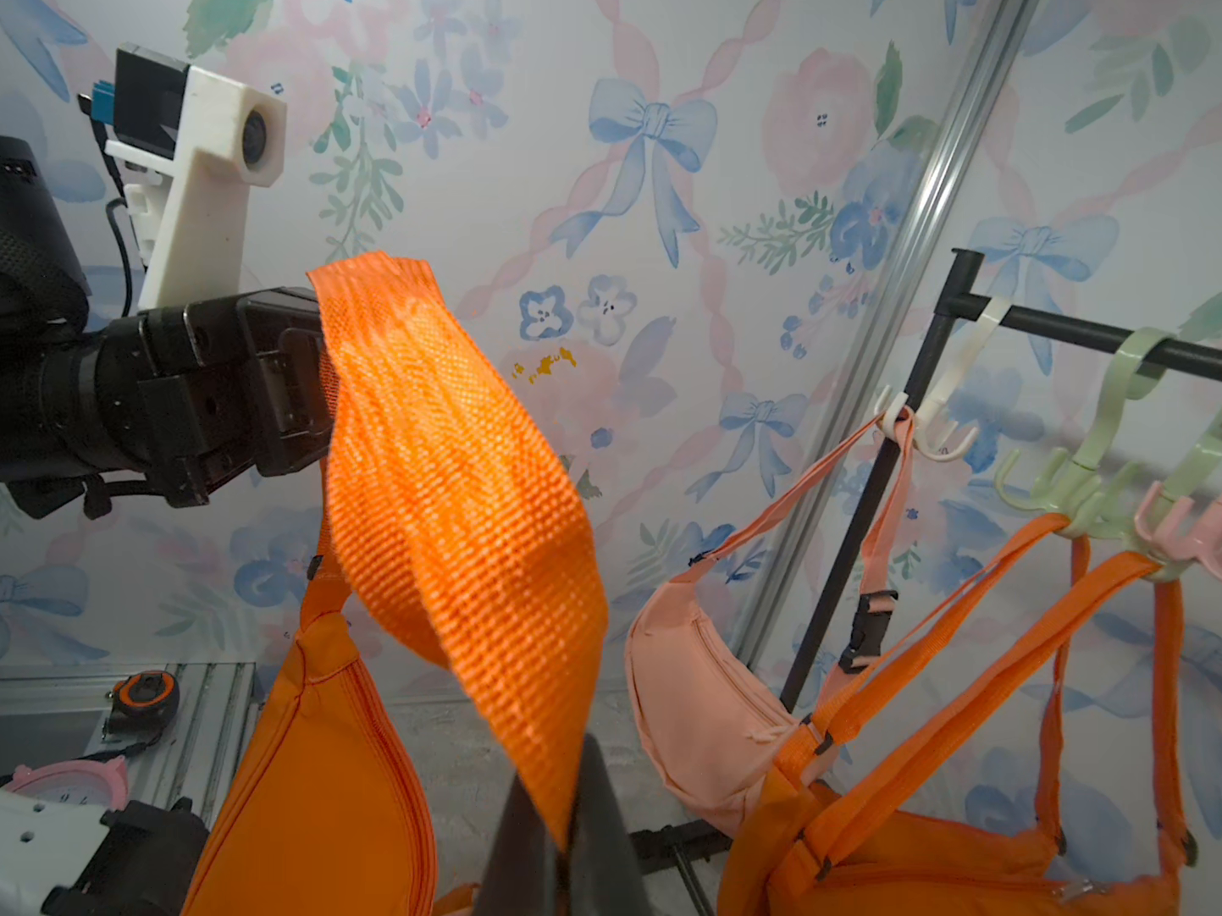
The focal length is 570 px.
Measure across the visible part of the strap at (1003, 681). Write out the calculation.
True span ~ 32.9 cm
Opposite edges: (776, 886), (1143, 556)
Span in the image = sqrt((1143 - 776)**2 + (886 - 556)**2) = 494 px
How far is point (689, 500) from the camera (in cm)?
79.3
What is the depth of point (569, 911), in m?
0.06
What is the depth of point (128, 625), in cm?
63.5
